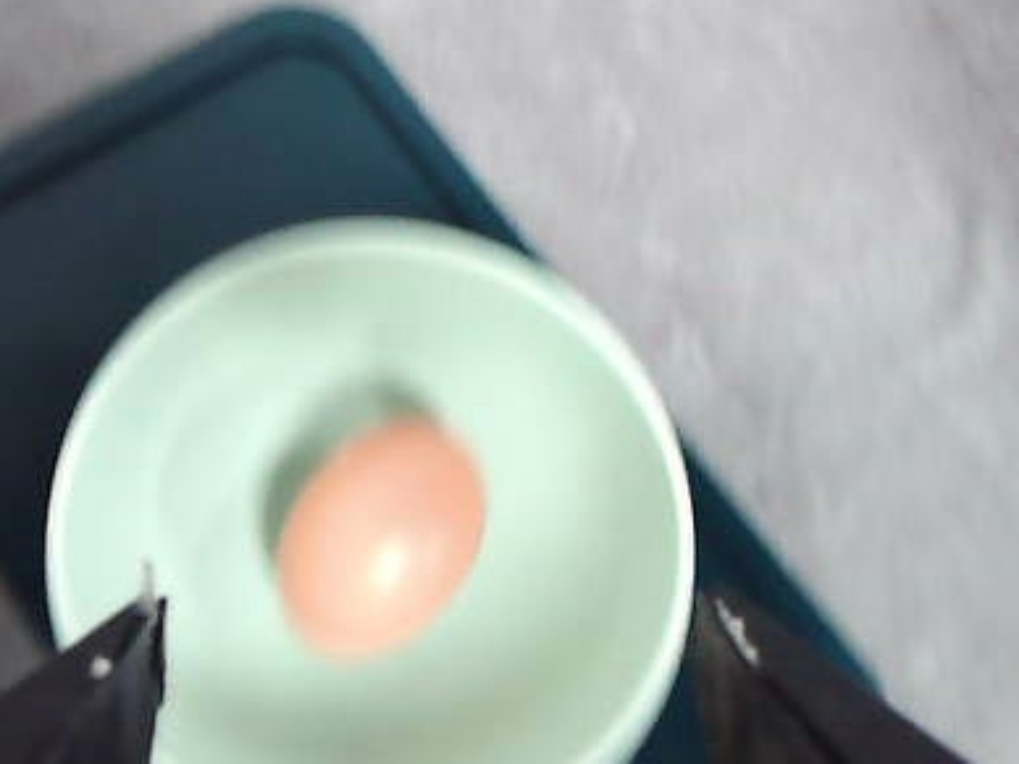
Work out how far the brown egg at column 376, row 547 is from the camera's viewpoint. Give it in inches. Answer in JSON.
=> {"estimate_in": 11.8}
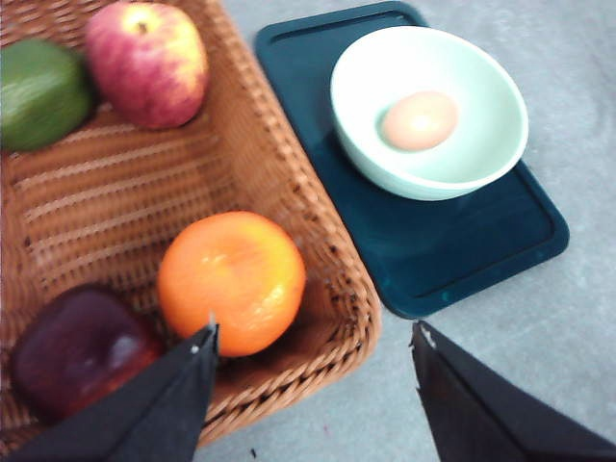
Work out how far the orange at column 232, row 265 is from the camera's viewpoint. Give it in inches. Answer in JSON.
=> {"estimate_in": 8.6}
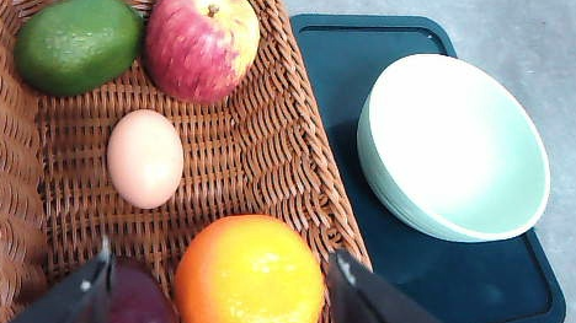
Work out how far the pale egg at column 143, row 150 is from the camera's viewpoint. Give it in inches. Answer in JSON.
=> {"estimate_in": 12.4}
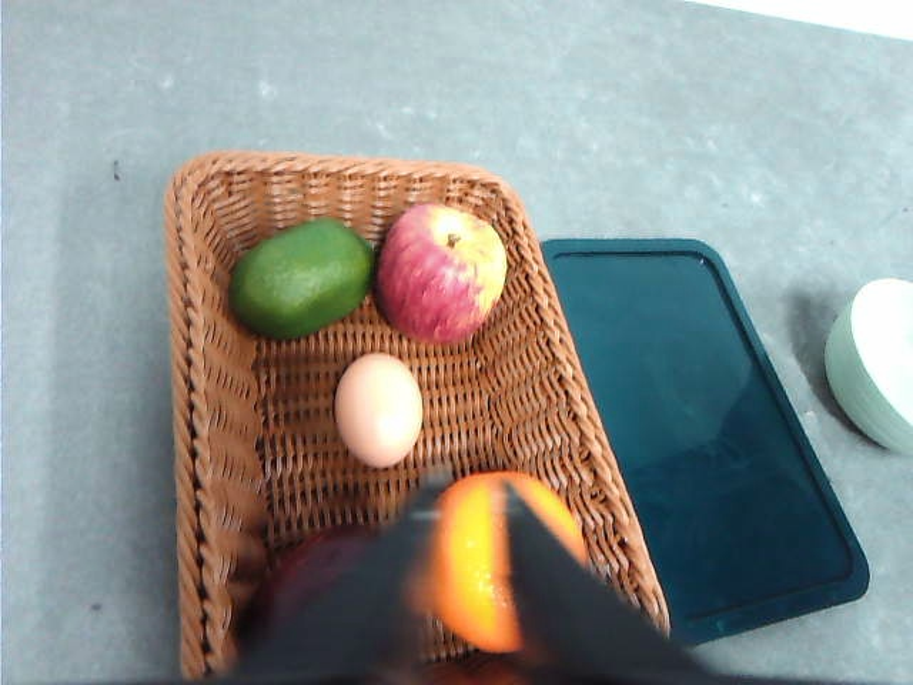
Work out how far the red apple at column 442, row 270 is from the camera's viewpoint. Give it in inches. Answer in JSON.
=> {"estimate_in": 13.1}
